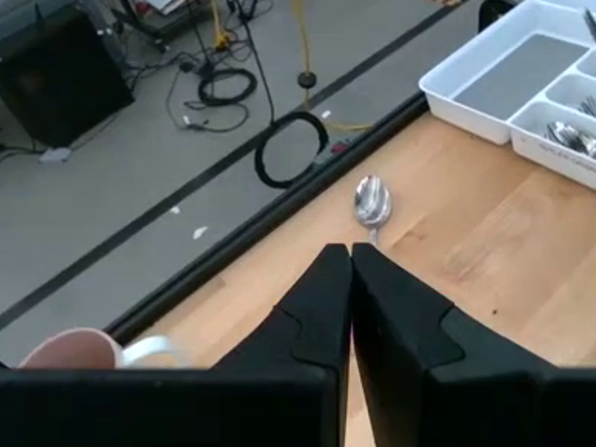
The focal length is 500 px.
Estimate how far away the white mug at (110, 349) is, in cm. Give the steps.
True size ≈ 11.6 cm
Endpoints: (34, 349), (176, 349)
Apparent size = 176 - 34 = 142 px
Depth = focal length × true size / apparent size = 500 × 11.6 / 142 = 40.8 cm
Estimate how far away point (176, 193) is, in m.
1.95
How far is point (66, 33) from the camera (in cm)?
218.3
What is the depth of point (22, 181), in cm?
228.1
